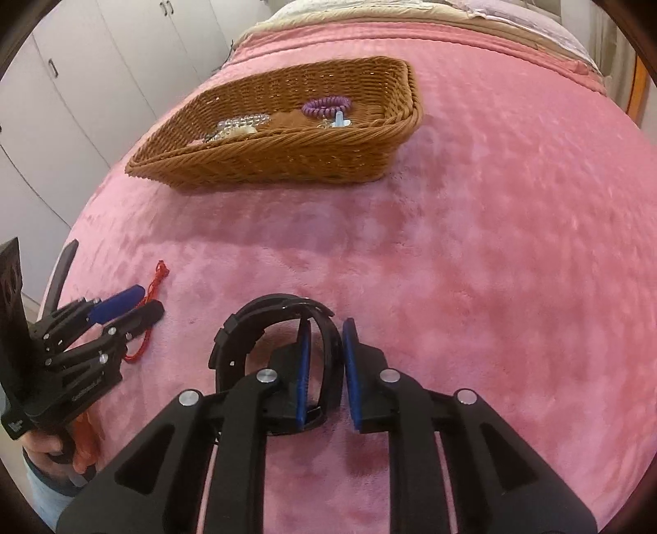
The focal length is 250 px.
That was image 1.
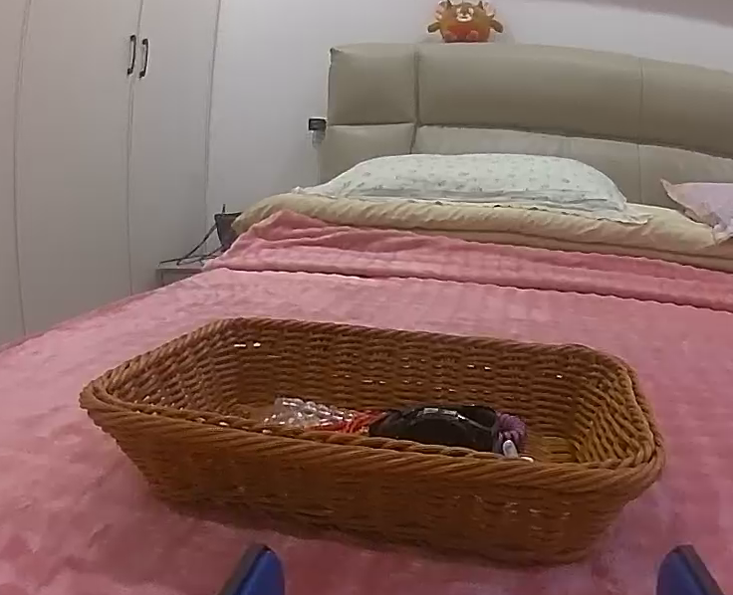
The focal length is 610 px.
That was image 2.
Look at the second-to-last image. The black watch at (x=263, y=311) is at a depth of 10 cm.
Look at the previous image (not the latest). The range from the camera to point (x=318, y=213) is 18 cm.
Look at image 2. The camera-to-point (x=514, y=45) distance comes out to 174 cm.
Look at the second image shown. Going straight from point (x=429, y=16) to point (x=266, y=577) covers 206 cm.
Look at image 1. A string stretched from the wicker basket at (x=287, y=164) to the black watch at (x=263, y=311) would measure 12 cm.
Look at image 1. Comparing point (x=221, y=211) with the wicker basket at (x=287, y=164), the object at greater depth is point (x=221, y=211).
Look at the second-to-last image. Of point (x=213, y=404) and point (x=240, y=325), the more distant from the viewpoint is point (x=240, y=325).
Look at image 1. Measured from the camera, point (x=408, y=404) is 6 cm away.
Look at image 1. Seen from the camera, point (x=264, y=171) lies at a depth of 19 cm.
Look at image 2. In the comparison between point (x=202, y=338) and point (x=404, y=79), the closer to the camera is point (x=202, y=338).
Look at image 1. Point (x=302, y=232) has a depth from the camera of 17 cm.
